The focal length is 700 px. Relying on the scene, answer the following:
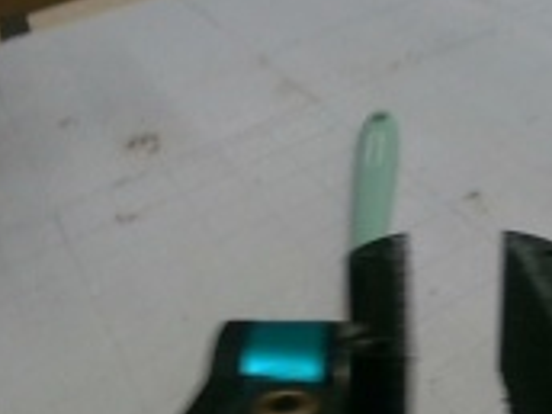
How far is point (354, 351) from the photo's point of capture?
0.08 m

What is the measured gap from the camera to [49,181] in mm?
322

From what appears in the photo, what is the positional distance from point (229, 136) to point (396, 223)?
10.2 cm

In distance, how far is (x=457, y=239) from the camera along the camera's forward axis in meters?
0.24

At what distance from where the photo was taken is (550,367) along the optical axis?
7.5 centimetres

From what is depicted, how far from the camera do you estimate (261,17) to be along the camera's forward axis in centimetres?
42.3

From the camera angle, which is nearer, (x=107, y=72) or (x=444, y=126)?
(x=444, y=126)

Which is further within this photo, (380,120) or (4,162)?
(4,162)

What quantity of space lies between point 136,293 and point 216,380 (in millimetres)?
177

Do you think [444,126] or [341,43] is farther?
[341,43]

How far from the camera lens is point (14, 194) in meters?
0.32

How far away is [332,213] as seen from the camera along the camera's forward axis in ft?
0.87

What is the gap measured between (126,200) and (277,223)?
0.07 meters

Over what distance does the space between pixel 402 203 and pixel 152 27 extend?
240mm

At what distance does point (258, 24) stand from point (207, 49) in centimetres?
3.8

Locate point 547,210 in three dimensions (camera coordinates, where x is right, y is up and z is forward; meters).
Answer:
(0.097, -0.001, 0.240)

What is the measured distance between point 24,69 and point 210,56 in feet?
0.36

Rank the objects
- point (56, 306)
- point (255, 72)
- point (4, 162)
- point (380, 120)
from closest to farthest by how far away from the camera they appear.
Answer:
1. point (56, 306)
2. point (380, 120)
3. point (4, 162)
4. point (255, 72)

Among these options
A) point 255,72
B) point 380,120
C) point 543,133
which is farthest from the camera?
point 255,72

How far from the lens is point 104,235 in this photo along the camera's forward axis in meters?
0.28

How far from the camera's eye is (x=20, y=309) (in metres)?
0.26

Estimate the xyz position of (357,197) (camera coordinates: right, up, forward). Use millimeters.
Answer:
(31, 3, 261)

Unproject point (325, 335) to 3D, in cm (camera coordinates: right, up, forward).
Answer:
(0.6, -1.5, 8.0)
